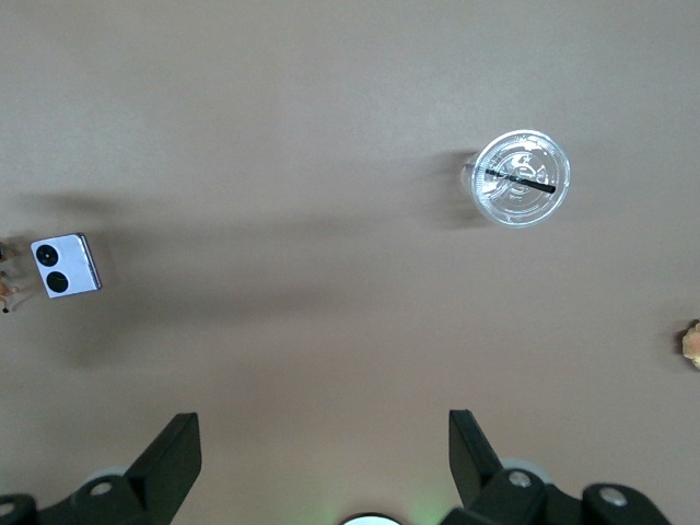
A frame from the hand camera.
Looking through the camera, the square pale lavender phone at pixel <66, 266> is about 596 mm away.
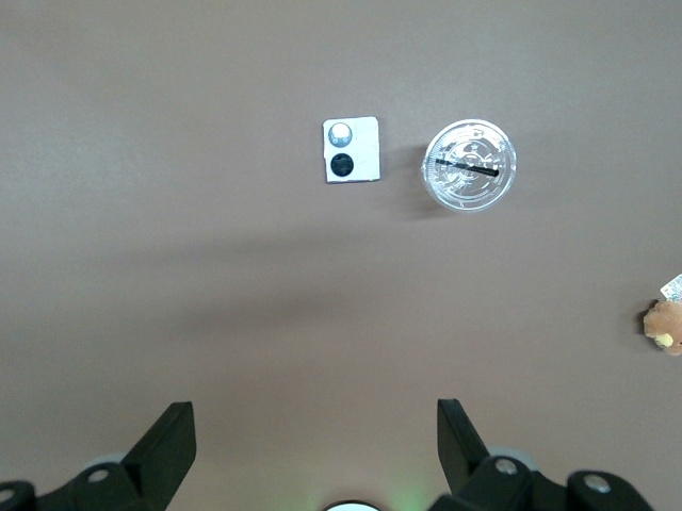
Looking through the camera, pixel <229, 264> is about 614 mm away.
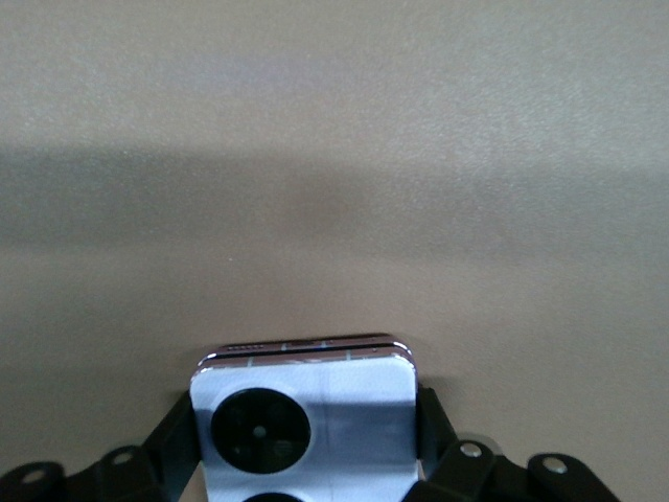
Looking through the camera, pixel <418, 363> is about 143 mm away.
